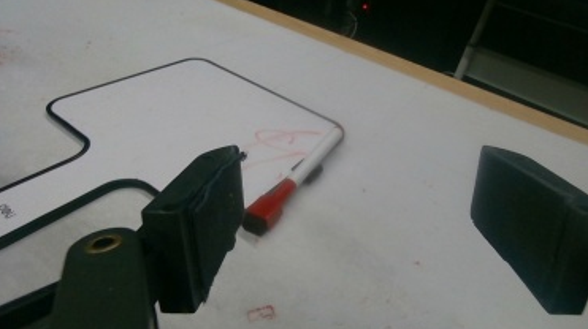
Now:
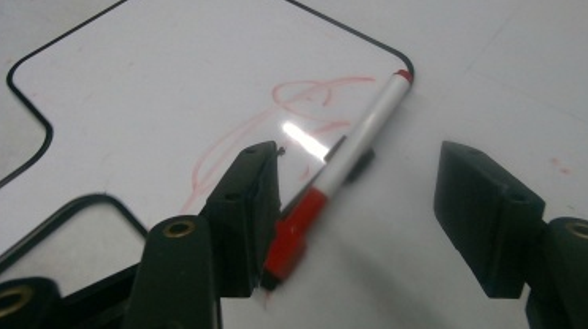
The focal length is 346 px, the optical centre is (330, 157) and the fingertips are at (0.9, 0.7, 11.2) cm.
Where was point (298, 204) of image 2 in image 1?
[279, 186]
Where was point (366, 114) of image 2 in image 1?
[316, 147]
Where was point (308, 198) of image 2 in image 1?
[284, 184]
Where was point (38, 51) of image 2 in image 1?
[71, 95]
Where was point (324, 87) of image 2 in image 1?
[289, 135]
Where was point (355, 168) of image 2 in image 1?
[311, 175]
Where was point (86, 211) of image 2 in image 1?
[117, 191]
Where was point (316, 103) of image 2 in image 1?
[284, 142]
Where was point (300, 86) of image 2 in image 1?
[273, 133]
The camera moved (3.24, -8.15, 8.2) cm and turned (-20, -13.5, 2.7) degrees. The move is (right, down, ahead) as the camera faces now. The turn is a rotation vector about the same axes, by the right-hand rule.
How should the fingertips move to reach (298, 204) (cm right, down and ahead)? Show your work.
In image 1: (279, 186)
Lens distortion: small
Corrected for the turn = (279, 186) rotated by (20, 13.5, -2.7) degrees = (360, 63)
Shift in y = 63 - 204 = -141 px
Pixels from centre = 63 - 157 = -94 px
Depth = (focal length · move down - pixels from centre · move ahead) / shift = (346 · (-8.15) - (-94) · 8.2) / (-141) = (-2819.9 - (-770.8)) / (-141) = -2049.1 / (-141) = 14.5 cm
Right of the camera = (x - centre x) · depth / focal length = (298 - 330) · 14.5 / 346 = -1.3 cm
Down from the camera = (y - centre y) · depth / focal length = (204 - 157) · 14.5 / 346 = 2.0 cm
Offset = (right, down, depth) - fingertips = (-1.3, 2.0, 14.5) - (0.9, 0.7, 11.2) = (-2.2, 1.3, 3.3) cm
Would the fingertips close on that exact spot? no
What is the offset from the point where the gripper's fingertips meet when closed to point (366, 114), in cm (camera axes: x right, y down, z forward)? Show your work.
In image 1: (316, 147)
Lens distortion: small
Corrected for the turn = (316, 147) rotated by (20, 13.5, -2.7) degrees = (398, 16)
Shift in y = 16 - 114 = -98 px
Pixels from centre = 16 - 157 = -141 px
Depth = (focal length · move down - pixels from centre · move ahead) / shift = (346 · (-8.15) - (-141) · 8.2) / (-98) = (-2819.9 - (-1156.2)) / (-98) = -1663.7 / (-98) = 17.0 cm
Right of the camera = (x - centre x) · depth / focal length = (366 - 330) · 17.0 / 346 = 1.8 cm
Down from the camera = (y - centre y) · depth / focal length = (114 - 157) · 17.0 / 346 = -2.1 cm
Offset = (right, down, depth) - fingertips = (1.8, -2.1, 17.0) - (0.9, 0.7, 11.2) = (0.9, -2.8, 5.8) cm
Would the fingertips close on that exact spot? no
